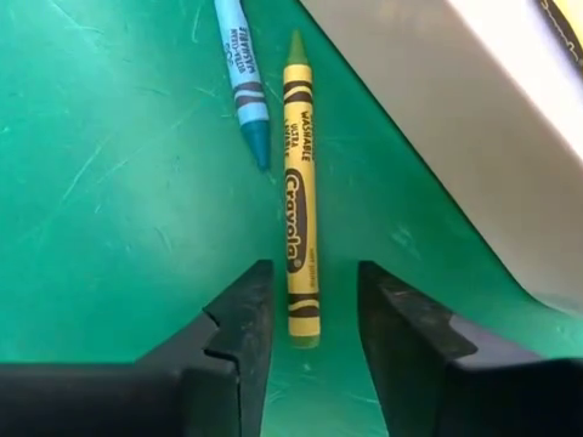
<question>What vertical offset, in the gripper frame, lies between the blue crayon at (242, 74) and the gripper's approach axis (millimetres)? No need to be exact. Format: JSON Use signs: + is down.</question>
<answer>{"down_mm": -54}</answer>
<question>Do you need to move left to be aligned with the blue crayon at (242, 74)? Format: JSON</question>
<answer>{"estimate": true}</answer>
<question>Tell me the sideways offset of the yellow crayon at (298, 193) relative to the end effector. Give it in millimetres. No need to be exact. Format: JSON Count left as positive.</question>
<answer>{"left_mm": 7}</answer>
